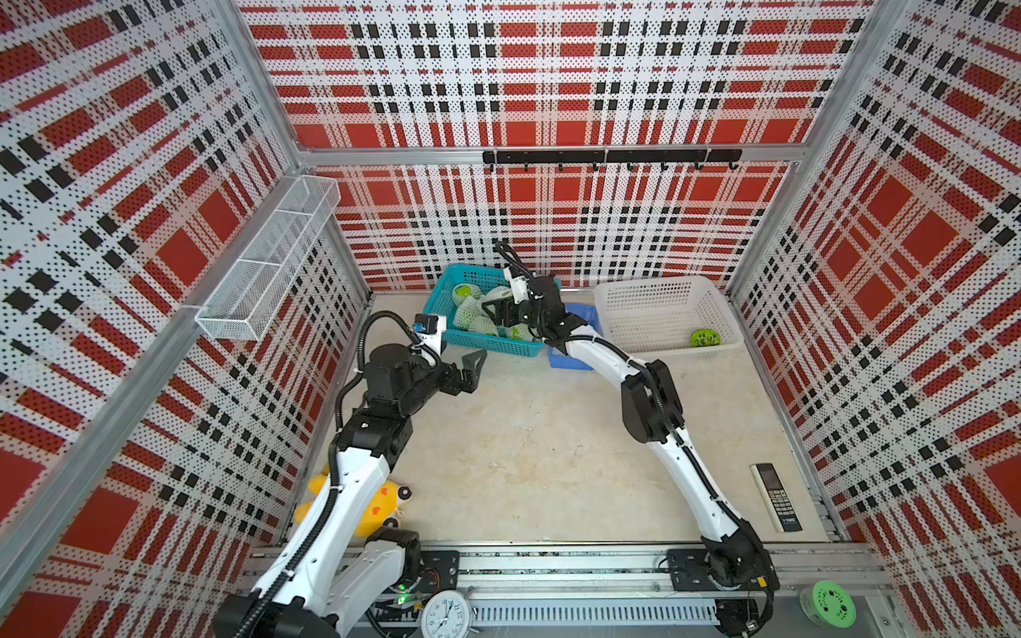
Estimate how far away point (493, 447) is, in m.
0.913
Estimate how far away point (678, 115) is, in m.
0.863
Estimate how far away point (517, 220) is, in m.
1.089
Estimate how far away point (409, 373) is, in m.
0.590
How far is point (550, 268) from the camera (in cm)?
124.2
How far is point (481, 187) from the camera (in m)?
1.004
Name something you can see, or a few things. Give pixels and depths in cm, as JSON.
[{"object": "black hook rail", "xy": [495, 157], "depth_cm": 89.7}, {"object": "green custard apple", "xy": [700, 337], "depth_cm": 103.0}]
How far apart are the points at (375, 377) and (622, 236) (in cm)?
83.8
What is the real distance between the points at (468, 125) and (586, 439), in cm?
76.9
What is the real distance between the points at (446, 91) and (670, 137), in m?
0.510
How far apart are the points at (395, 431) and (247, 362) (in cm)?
43.8
